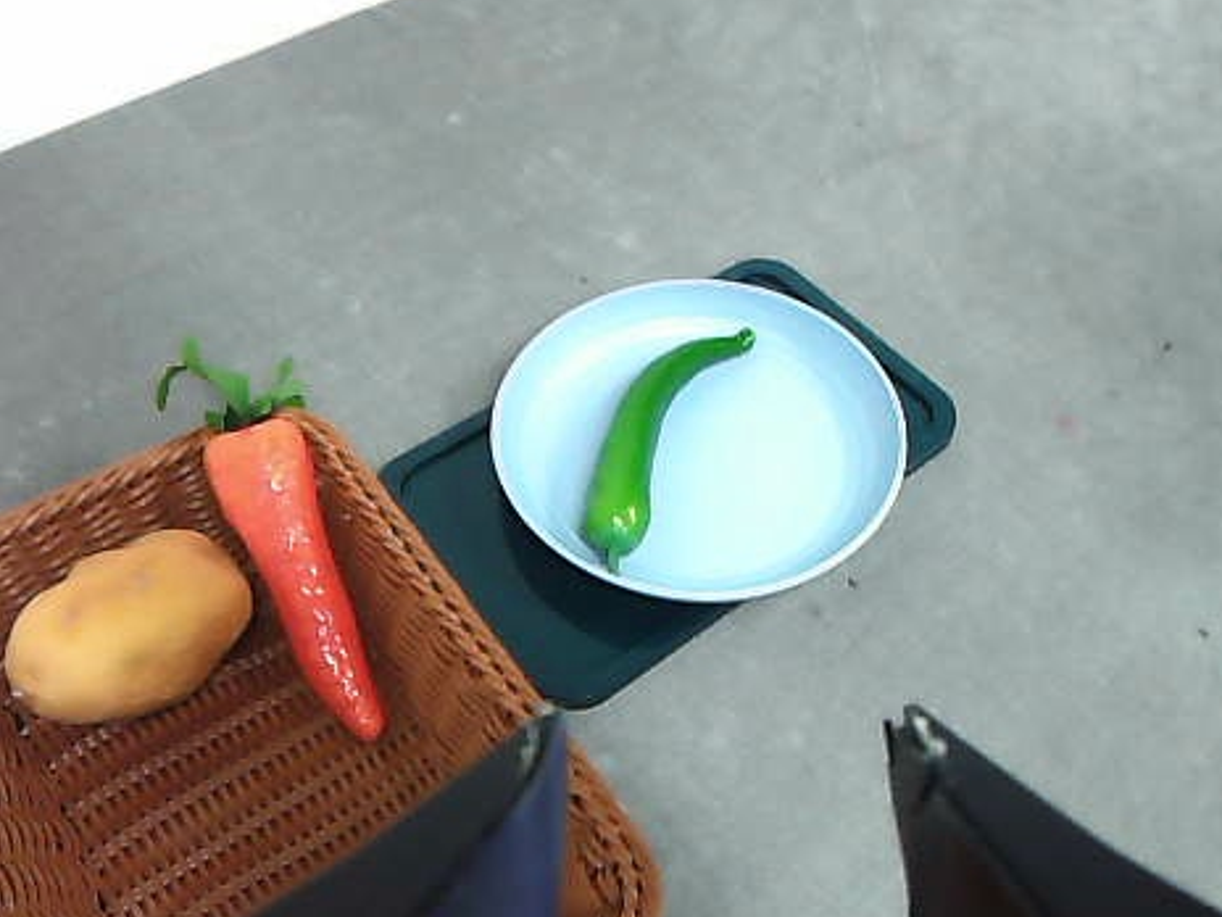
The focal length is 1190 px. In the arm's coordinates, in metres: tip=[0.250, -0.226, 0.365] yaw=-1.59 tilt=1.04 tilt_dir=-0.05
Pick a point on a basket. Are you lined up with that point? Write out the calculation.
Basket: pixel (132, 823)
Going straight down, the gripper lands: below the picture
Error right in the picture ≈ -0.214 m
Error up in the picture ≈ 0.134 m
Picture right, in the arm's axes = (cos(yaw), sin(yaw)) = (cos(-1.59), sin(-1.59)) = (-0.019, -1.000)
Picture up, in the arm's axes = (-sin(yaw), cos(yaw)) = (1.000, -0.019)
Move = error right × picture right + error up × picture up = -0.214 × (-0.019, -1.000) + 0.134 × (1.000, -0.019) = (0.138, 0.211) m
New position = tip + move = (0.250, -0.226) + (0.138, 0.211) = (0.388, -0.015) m
Distance to move = √(0.138² + 0.211²) = 0.252 m
Lined up (within 0.02 m)? 0.252 ≥ 0.02, so no
